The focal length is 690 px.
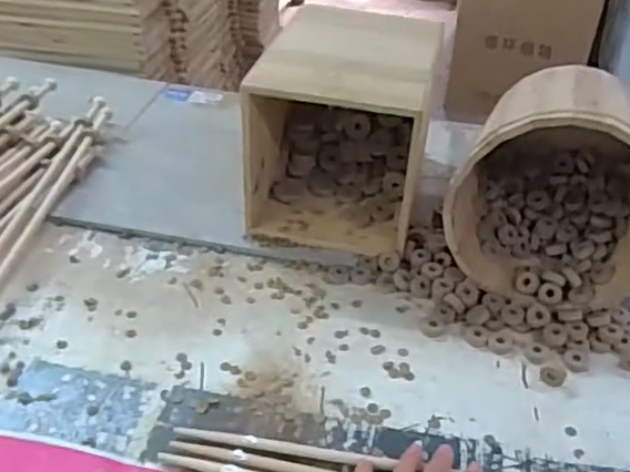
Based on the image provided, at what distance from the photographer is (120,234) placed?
85.4 cm

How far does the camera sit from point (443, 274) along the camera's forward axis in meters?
0.79

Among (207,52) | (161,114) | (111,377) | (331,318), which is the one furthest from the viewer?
(207,52)

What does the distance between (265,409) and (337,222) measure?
11.74 inches

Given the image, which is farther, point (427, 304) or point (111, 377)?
point (427, 304)

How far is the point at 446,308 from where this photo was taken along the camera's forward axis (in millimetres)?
757

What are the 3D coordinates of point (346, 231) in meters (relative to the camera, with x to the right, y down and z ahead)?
(0.040, -0.006, 0.862)

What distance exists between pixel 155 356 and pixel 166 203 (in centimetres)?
26.2

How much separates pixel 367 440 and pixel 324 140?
1.446ft

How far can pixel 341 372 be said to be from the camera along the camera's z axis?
0.69 meters

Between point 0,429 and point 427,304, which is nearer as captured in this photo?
point 0,429

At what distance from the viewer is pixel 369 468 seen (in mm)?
574

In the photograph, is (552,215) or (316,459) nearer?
(316,459)

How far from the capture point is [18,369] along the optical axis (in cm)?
67.9

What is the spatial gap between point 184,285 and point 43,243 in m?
0.18

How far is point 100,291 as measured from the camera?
77.8 cm

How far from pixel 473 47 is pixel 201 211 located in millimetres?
1636

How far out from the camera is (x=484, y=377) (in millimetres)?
687

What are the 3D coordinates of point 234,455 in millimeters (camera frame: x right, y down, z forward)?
(-70, 193, 597)

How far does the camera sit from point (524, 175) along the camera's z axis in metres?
0.85

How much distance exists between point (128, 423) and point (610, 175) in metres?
0.61

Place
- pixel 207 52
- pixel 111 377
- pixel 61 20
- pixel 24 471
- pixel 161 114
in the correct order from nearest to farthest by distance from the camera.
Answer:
pixel 24 471
pixel 111 377
pixel 161 114
pixel 61 20
pixel 207 52

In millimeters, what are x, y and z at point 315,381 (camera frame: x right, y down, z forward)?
(1, 145, 679)
